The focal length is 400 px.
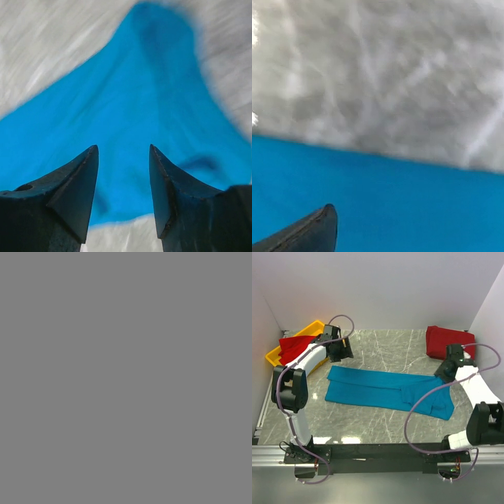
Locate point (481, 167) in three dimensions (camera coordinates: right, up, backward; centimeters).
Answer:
(6.5, -2.5, -24.4)

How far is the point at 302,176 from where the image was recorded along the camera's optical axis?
0.224m

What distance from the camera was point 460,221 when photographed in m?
0.247

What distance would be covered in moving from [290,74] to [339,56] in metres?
0.026

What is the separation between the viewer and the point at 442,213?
244 mm

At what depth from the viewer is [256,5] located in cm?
20.6

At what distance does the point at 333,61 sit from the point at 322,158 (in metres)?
0.052

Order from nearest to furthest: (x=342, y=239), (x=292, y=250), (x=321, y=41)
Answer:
(x=292, y=250), (x=321, y=41), (x=342, y=239)

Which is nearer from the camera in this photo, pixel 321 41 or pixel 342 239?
pixel 321 41

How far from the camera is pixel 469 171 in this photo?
242mm

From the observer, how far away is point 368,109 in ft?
0.736

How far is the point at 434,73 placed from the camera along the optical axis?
0.227 meters

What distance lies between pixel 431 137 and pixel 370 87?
45 mm

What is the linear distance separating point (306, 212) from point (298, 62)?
81mm

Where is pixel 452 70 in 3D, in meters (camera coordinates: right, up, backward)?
(0.042, 0.031, -0.229)

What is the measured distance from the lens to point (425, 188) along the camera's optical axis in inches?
9.40

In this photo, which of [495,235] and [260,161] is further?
[495,235]

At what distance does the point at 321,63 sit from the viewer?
216 mm

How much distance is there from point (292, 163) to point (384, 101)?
2.31 inches

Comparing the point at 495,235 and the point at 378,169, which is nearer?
the point at 378,169

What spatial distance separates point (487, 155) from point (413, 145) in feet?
0.162

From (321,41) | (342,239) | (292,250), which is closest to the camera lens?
(292,250)

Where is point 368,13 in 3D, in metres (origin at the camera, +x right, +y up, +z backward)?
(-0.004, 0.057, -0.215)
